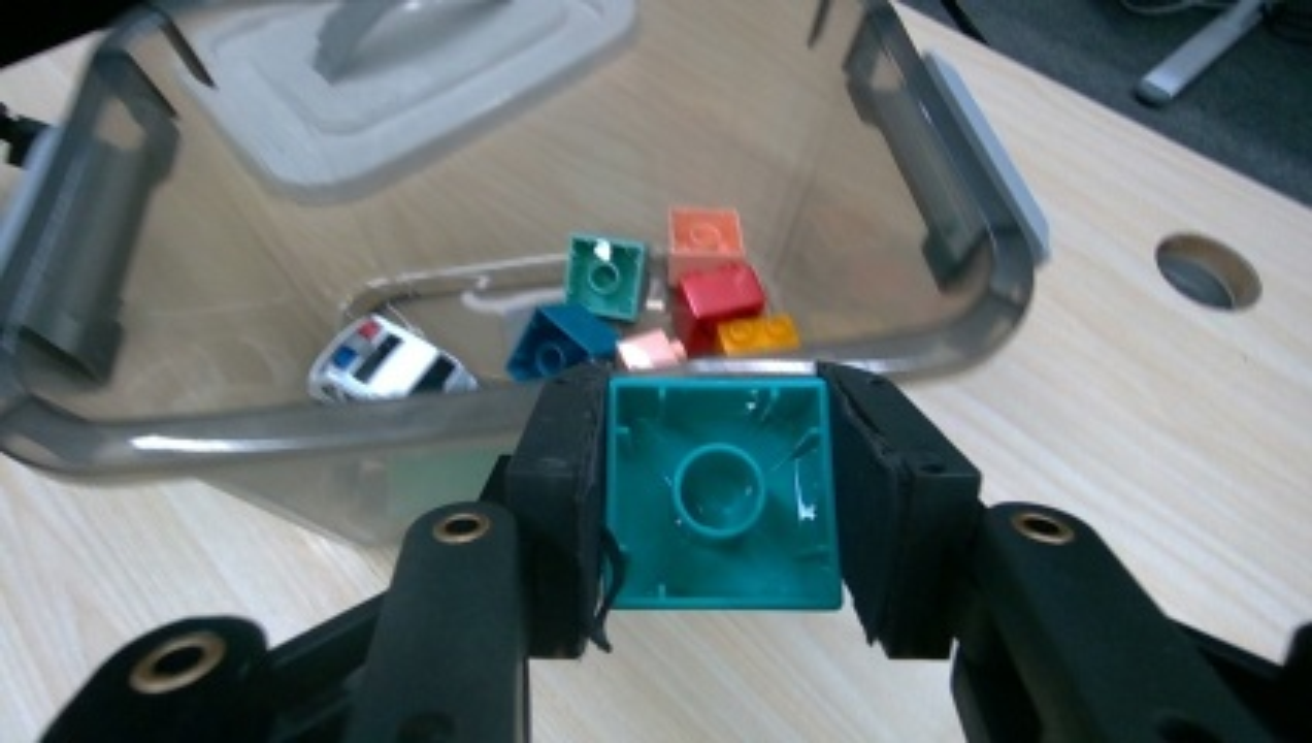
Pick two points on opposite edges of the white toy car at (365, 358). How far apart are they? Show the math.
Real size ≈ 4.7 cm
Edge pixels: (318, 361), (447, 353)
Size in the image = √((447 - 318)² + (361 - 353)²) = 129 px
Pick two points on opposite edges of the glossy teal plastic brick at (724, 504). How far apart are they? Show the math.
Real size ≈ 3.0 cm
Edge pixels: (724, 379), (724, 608)
Size in the image = 608 - 379 = 229 px
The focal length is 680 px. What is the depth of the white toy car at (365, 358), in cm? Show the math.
Depth = focal length × real size / size in the image = 680 × 4.7 / 129 = 24.8 cm
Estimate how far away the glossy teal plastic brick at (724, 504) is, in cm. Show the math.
Depth = focal length × real size / size in the image = 680 × 3.0 / 229 = 8.9 cm
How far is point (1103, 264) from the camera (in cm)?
33.5
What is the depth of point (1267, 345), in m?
0.315
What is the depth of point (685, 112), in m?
0.376
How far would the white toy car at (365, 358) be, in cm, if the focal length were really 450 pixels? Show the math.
Depth = focal length × real size / size in the image = 450 × 4.7 / 129 = 16.4 cm
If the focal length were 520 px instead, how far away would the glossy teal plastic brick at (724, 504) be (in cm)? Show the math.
Depth = focal length × real size / size in the image = 520 × 3.0 / 229 = 6.8 cm
